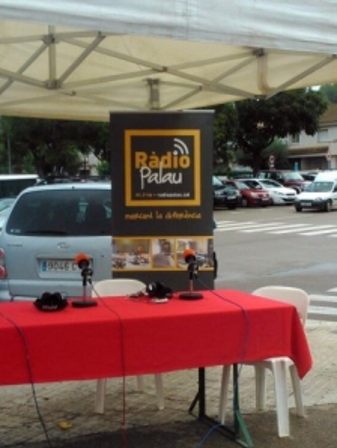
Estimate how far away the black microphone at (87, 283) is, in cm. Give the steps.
Opposite edges: (79, 253), (85, 307)
True size across the line of sight ≈ 38.4 cm
Size in the image = √((85 - 79)² + (307 - 253)²) = 54 px
Focal length ≈ 700 px
Depth = focal length · true size / size in the image = 700 · 38.4 / 54 = 497.8 cm
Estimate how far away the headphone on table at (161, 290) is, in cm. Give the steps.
Opposite edges: (145, 290), (173, 290)
True size across the line of sight ≈ 19.6 cm
Size in the image = 173 - 145 = 28 px
Depth = focal length · true size / size in the image = 700 · 19.6 / 28 = 490.0 cm
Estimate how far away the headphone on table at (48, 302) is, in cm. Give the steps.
Opposite edges: (34, 302), (67, 302)
True size across the line of sight ≈ 22.5 cm
Size in the image = 67 - 34 = 33 px
Depth = focal length · true size / size in the image = 700 · 22.5 / 33 = 477.3 cm
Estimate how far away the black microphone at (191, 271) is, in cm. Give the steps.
Opposite edges: (191, 249), (186, 299)
True size across the line of sight ≈ 38.5 cm
Size in the image = √((191 - 186)² + (299 - 249)²) = 50 px
Depth = focal length · true size / size in the image = 700 · 38.5 / 50 = 539.0 cm
